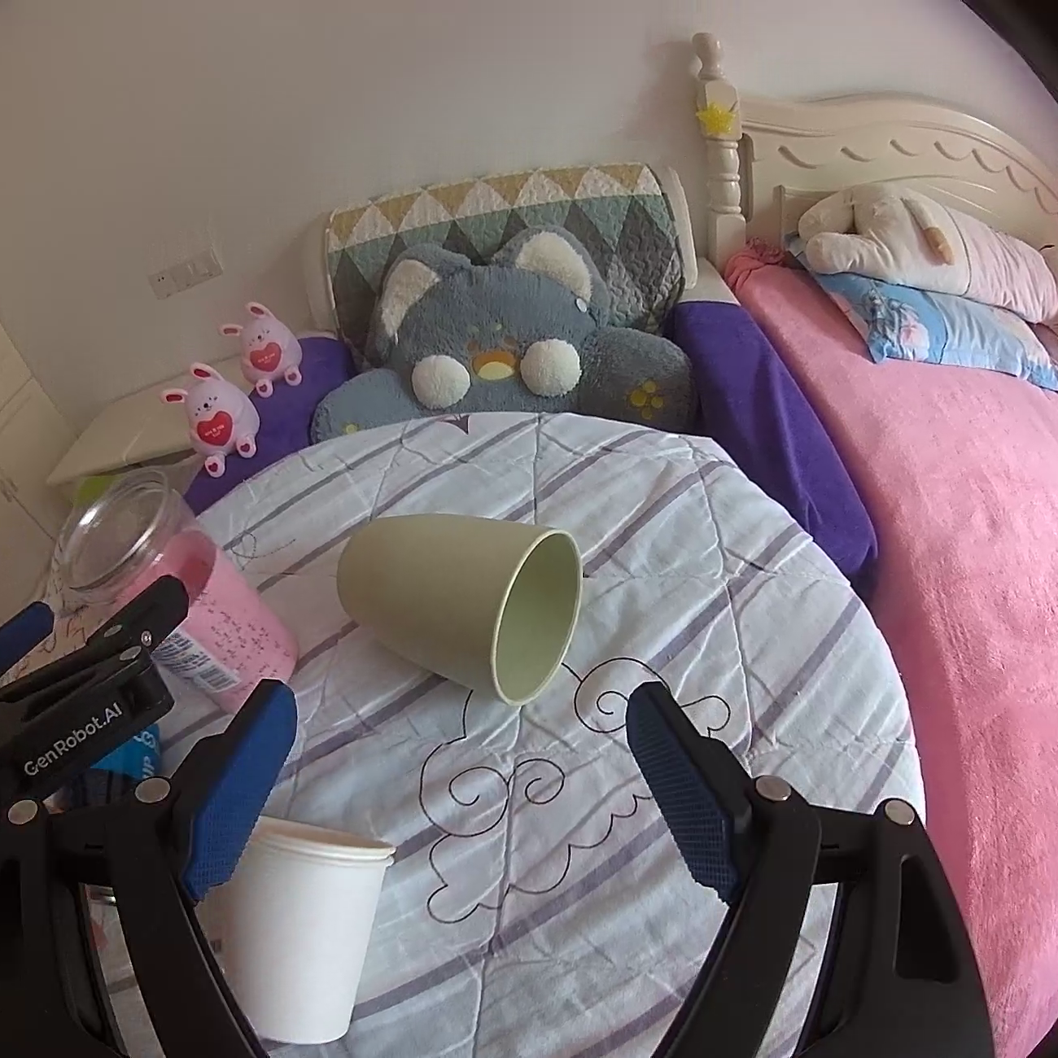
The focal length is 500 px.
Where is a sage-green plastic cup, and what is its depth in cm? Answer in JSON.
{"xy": [478, 601], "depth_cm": 19.2}
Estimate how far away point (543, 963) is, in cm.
15.4
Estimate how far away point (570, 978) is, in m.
0.147
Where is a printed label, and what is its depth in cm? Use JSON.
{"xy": [181, 652], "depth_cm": 20.9}
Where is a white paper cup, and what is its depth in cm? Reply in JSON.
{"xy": [298, 905], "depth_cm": 14.5}
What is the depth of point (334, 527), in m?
0.342
